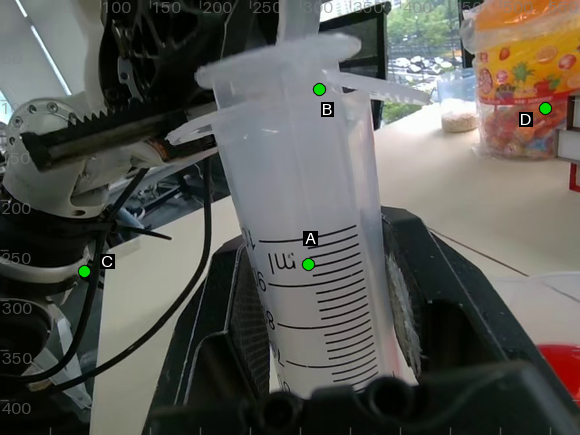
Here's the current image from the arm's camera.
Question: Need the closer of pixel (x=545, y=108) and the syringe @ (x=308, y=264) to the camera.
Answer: syringe @ (x=308, y=264)

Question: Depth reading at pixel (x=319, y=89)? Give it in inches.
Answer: 2.6

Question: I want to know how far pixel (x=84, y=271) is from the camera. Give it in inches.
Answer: 10.4

